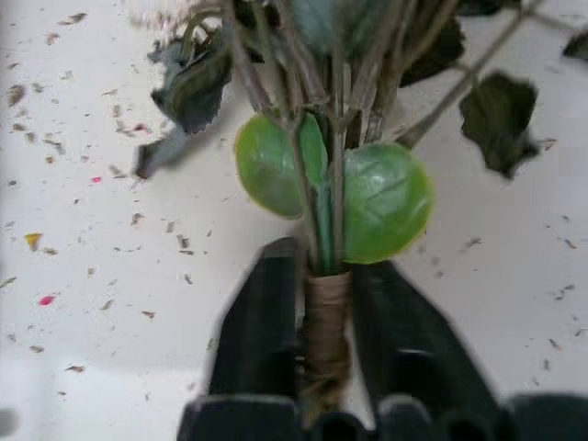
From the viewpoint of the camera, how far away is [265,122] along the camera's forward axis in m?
0.084

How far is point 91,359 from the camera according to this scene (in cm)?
11.9

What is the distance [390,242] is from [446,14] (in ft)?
0.187

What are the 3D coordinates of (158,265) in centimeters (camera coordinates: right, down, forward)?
(-4.4, 1.5, 12.0)

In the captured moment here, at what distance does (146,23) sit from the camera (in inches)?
4.79

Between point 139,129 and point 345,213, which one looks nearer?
point 345,213

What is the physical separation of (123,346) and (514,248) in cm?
13.3

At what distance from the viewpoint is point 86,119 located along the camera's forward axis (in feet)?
0.396

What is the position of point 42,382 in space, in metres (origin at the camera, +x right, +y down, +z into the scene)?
(-0.082, 0.054, 0.118)

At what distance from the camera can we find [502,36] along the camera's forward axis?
0.389ft

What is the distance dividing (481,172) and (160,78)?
4.34 inches

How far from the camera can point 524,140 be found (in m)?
0.116

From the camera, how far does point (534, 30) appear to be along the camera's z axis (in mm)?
120

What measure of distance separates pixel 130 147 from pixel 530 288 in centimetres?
14.1

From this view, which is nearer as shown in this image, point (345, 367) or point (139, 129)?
point (345, 367)

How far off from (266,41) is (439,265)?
8.6cm

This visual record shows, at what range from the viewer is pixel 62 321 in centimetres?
11.9

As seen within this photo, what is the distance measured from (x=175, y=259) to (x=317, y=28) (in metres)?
0.082

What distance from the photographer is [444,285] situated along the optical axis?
119 millimetres

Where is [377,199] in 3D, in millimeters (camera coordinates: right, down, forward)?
(19, -4, 80)

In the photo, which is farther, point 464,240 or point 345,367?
point 464,240
